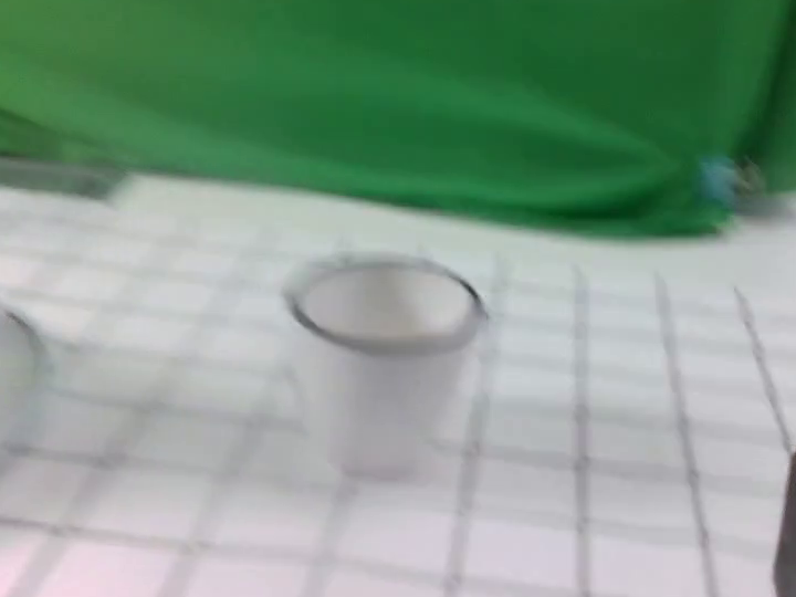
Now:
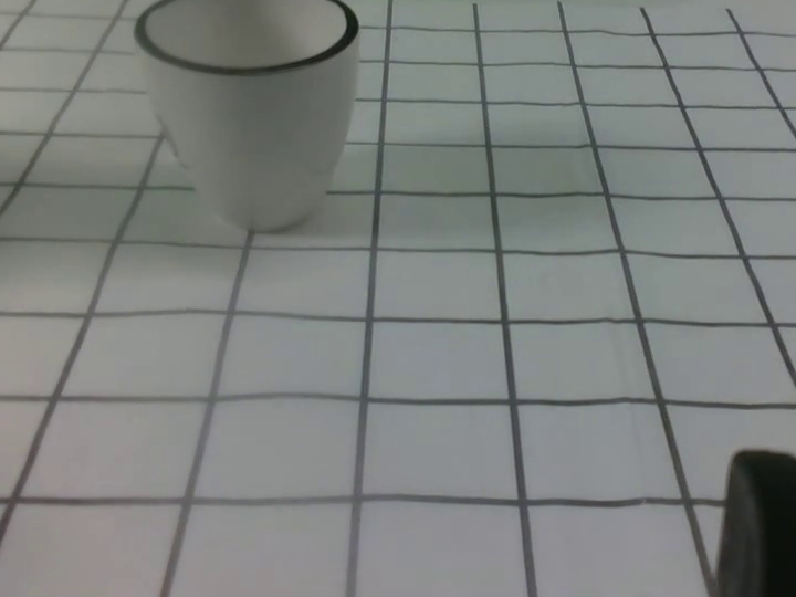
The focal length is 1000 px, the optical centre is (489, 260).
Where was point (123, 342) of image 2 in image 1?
[220, 580]
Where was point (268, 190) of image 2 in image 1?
[373, 444]
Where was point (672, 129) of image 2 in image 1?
[760, 411]
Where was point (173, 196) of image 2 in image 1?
[285, 435]
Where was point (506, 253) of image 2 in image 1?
[591, 534]
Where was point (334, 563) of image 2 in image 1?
out of view
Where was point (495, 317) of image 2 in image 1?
out of view
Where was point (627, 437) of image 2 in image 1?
out of view
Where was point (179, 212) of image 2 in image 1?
[287, 451]
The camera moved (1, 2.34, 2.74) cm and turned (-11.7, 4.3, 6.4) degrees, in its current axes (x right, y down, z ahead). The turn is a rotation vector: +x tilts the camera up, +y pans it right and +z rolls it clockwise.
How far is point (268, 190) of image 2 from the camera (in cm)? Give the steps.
In image 1: (373, 444)
Lens distortion: small
Corrected for the turn = (373, 444) rotated by (11.7, -4.3, -6.4) degrees = (309, 255)
Parallax in y = 255 - 190 = 65 px
Pixels from centre = 255 - 260 = -5 px
Depth = (focal length × move down - pixels from centre × move ahead) / parallax = (1000 × 2.34 - (-5) × 2.74) / 65 = (2340 - (-13.7)) / 65 = 2353.7 / 65 = 36.2 cm
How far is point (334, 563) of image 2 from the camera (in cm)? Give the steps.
In image 1: out of view, so can't triangulate
Estimated depth ≈ 27.9 cm
